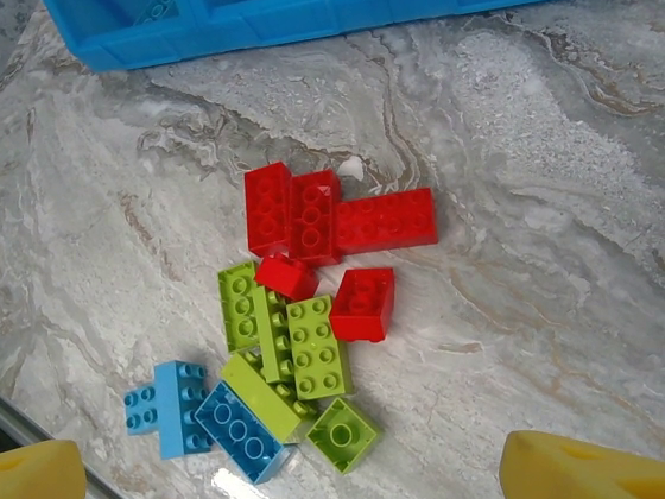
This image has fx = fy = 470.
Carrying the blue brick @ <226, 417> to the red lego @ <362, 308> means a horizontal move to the right in the frame.
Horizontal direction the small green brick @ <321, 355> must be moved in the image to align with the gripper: left.
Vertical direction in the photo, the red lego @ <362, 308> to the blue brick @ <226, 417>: down.
